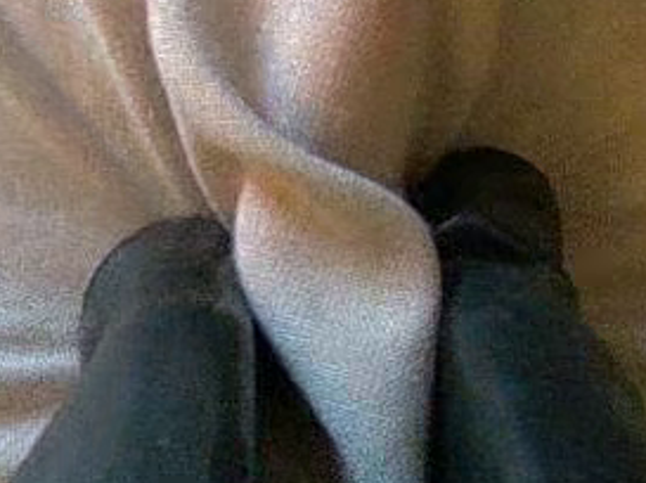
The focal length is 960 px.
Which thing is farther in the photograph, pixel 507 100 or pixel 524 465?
pixel 507 100

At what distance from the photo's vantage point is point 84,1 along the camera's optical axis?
0.080 metres

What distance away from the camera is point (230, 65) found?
7.5cm

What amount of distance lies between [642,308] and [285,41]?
0.061 metres

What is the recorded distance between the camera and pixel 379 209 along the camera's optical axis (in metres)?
0.073

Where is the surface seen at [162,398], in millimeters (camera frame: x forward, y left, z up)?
(61, 10, -10)

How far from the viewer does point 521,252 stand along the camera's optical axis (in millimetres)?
75

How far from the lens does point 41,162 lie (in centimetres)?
8.8

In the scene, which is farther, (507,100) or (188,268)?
(507,100)

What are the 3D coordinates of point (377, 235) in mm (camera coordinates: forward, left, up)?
(73, -4, 0)

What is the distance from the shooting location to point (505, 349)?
0.217ft

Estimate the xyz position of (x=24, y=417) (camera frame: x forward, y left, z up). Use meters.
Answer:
(0.091, 0.029, -0.017)

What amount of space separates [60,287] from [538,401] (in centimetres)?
4.9

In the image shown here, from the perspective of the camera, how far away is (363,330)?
7.1cm

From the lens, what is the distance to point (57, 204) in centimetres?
9.0

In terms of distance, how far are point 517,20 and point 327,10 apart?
0.072 feet

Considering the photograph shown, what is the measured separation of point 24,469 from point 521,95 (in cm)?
5.8

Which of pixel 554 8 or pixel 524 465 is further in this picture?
pixel 554 8

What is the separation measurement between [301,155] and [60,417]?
0.085ft

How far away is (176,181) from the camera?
8.3 centimetres

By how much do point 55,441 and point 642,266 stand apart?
0.075 m
